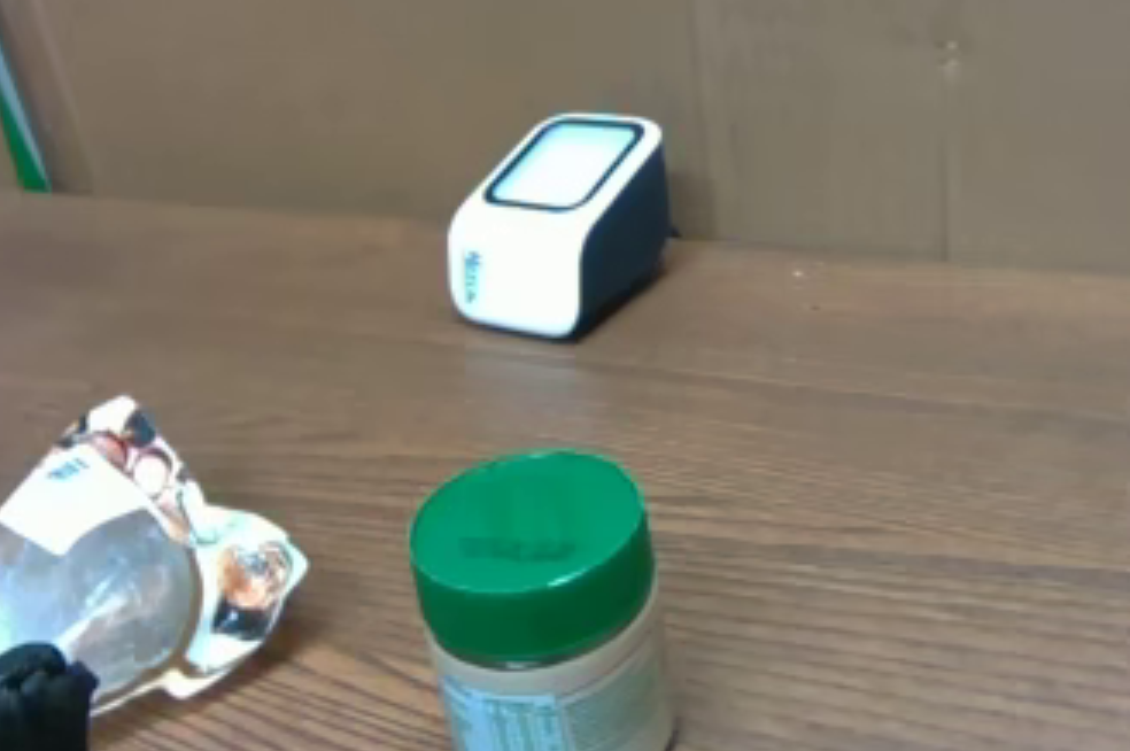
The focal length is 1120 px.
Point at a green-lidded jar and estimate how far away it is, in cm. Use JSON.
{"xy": [528, 532], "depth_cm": 30.5}
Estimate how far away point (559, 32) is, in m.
0.701
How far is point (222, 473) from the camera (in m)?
0.514
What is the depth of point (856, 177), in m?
0.650
